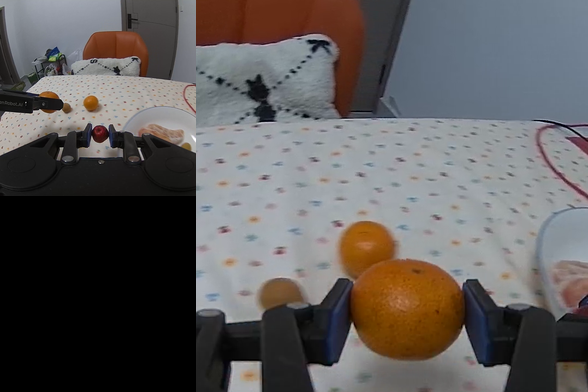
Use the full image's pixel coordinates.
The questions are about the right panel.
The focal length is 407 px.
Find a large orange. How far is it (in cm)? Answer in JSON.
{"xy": [408, 308], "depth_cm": 13.1}
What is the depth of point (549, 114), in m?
1.21
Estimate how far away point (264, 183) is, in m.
0.33
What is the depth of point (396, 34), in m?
1.93
